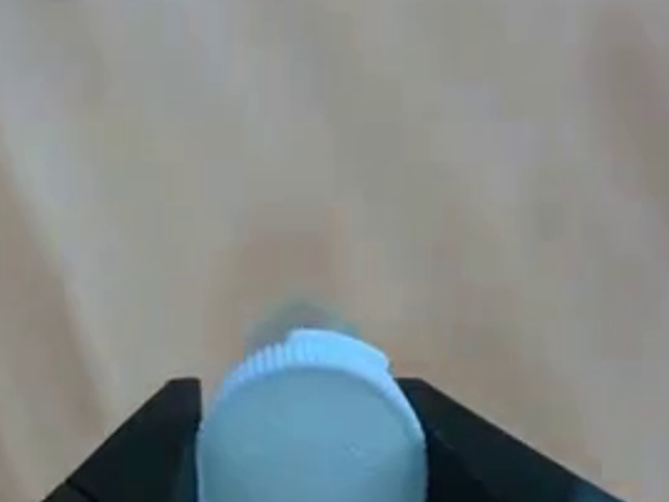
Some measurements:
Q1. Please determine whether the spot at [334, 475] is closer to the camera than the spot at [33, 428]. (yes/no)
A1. yes

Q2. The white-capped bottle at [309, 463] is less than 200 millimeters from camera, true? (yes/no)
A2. yes

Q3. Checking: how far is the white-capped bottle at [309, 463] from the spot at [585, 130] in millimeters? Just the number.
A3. 176

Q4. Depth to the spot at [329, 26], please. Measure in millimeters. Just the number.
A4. 253

